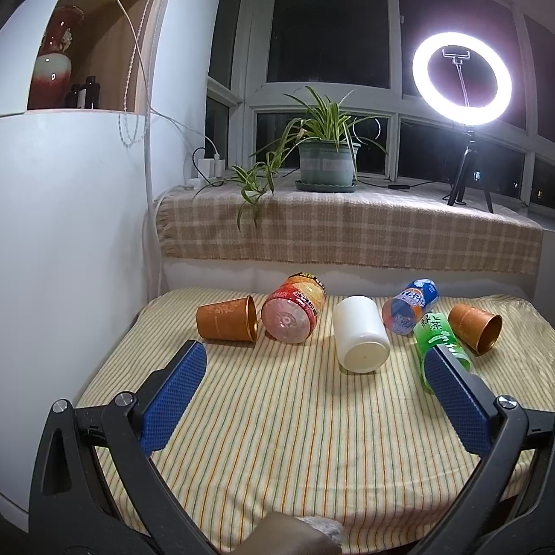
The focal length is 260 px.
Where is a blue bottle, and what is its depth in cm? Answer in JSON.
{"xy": [410, 305], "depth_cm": 38.3}
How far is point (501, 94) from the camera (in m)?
0.39
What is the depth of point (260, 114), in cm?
105.6
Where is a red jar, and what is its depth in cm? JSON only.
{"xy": [294, 310], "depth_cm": 35.9}
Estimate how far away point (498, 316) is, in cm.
34.3
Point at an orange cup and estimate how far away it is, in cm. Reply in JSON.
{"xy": [226, 317], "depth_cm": 35.2}
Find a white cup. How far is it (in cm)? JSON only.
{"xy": [360, 339], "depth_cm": 30.4}
